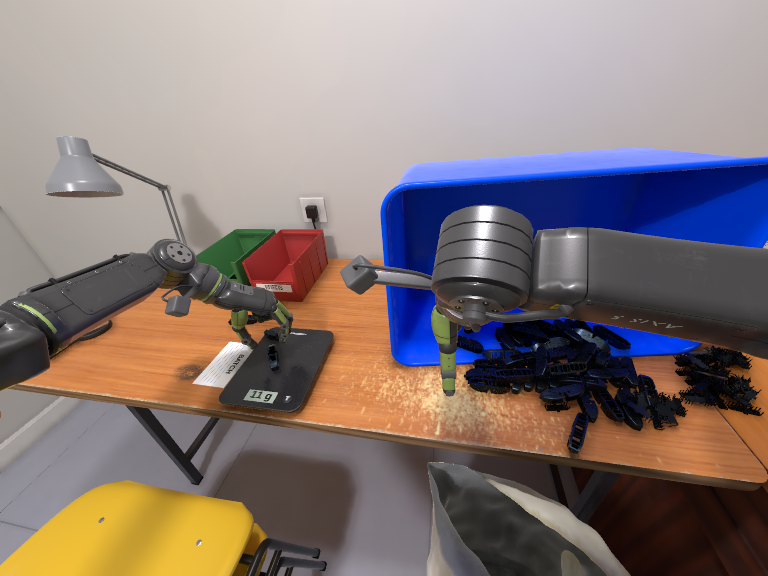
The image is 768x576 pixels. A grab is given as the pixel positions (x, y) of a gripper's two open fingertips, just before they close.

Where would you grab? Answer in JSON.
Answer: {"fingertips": [[562, 429], [590, 443]]}

